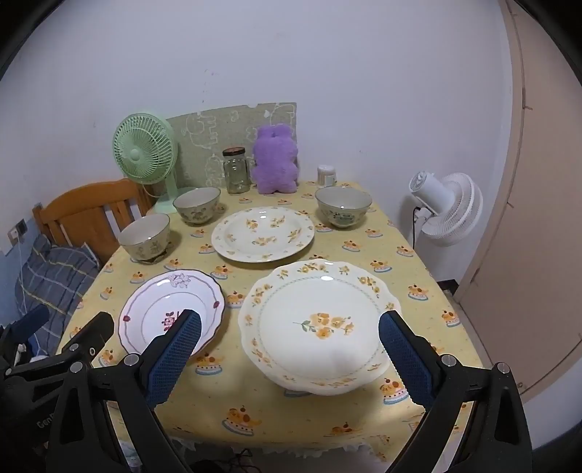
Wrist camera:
**The spot at pixel column 327, row 304 — depth? Reply in plain English.**
The camera is 12.6 inches from the spot at pixel column 327, row 304.

**Tell me the distance from the viewpoint to the spot at pixel column 389, row 326. Reply in plain English.**
It's 3.9 inches away.

**From this vantage point, how far off is the spot at pixel column 138, row 272? Reply in plain English.**
The spot at pixel column 138, row 272 sits about 15.4 inches away.

**How far is the spot at pixel column 252, row 62 from where the picture was taken? Reply in plain English.**
Roughly 20.2 inches.

